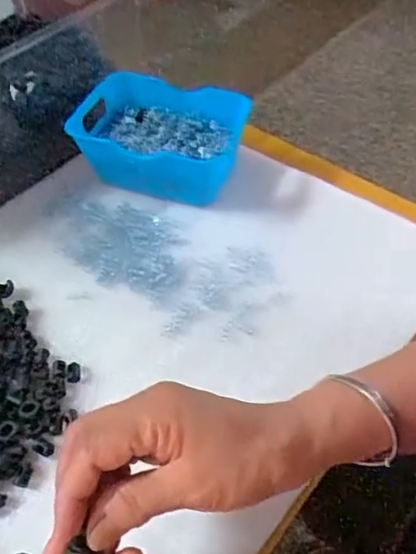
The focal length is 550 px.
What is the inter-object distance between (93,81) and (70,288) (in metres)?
0.215

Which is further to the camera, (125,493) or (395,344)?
(395,344)

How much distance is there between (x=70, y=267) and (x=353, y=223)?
0.832 feet

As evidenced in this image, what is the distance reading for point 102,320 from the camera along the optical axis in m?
0.439

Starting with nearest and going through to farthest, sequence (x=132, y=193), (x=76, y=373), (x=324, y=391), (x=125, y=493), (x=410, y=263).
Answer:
(x=125, y=493) → (x=324, y=391) → (x=76, y=373) → (x=410, y=263) → (x=132, y=193)

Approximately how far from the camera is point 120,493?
26.3 cm

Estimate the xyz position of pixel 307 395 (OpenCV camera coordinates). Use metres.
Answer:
(0.055, 0.066, 0.304)

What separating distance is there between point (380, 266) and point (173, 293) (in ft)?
0.586

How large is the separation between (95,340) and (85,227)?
12.2cm

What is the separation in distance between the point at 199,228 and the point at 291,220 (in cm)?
8.6

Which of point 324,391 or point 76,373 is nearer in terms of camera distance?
point 324,391

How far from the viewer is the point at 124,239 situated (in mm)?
491

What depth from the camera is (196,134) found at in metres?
0.531

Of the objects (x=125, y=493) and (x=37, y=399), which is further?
(x=37, y=399)

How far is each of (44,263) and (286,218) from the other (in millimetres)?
221

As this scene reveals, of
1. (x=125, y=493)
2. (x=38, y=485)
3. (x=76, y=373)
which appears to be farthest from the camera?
(x=76, y=373)

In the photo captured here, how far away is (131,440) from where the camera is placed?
25.9 cm

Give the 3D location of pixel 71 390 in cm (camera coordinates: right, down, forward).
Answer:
(-10.0, 8.4, 40.6)

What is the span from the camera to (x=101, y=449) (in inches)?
10.23

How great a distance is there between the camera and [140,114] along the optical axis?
21.03 inches

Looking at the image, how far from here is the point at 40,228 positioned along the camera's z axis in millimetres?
509

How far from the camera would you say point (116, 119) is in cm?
52.5

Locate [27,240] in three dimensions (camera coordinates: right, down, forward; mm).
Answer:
(-163, -33, 499)
